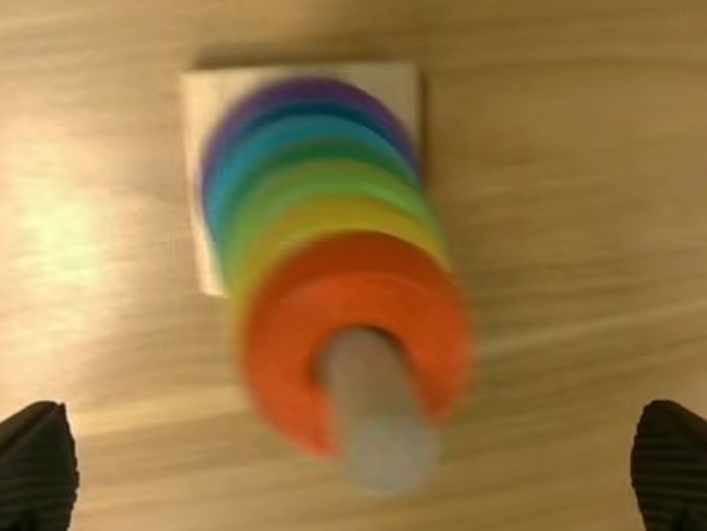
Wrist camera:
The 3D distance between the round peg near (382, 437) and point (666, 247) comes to 9.6 inches.
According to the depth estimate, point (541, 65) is 10.7 inches from the camera.
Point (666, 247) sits 12.1 inches from the camera.
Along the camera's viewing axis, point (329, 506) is 12.9 inches out.
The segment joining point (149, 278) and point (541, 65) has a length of 7.0 inches.
